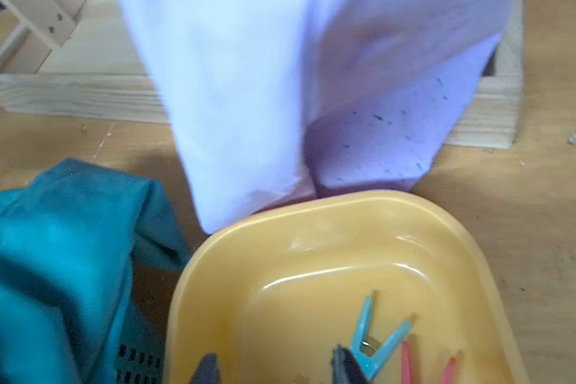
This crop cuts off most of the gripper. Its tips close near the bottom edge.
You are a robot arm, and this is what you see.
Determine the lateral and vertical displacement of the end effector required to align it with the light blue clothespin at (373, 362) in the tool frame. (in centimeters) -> right 5.8, then down 10.7
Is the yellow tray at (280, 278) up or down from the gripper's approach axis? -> down
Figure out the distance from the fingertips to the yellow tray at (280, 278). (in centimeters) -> 17.3
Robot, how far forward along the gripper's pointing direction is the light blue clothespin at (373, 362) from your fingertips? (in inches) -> 3.3
